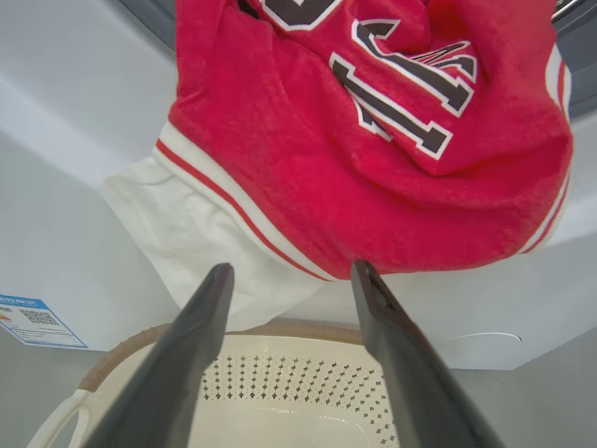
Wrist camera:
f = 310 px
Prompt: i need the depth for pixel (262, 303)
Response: 177 millimeters

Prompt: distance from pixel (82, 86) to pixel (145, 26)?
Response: 45 millimeters

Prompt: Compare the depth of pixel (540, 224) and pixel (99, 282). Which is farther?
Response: pixel (99, 282)

